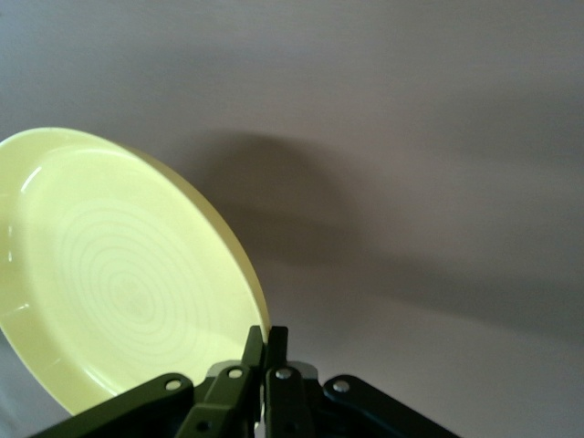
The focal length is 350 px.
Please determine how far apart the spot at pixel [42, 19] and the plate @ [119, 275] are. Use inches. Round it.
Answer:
7
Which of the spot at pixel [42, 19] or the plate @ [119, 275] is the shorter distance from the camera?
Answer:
plate @ [119, 275]
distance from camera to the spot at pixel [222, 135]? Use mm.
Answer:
227
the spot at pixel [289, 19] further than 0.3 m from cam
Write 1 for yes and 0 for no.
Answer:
0
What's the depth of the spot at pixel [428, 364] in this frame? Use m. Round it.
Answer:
0.24
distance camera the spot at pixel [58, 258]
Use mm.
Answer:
201
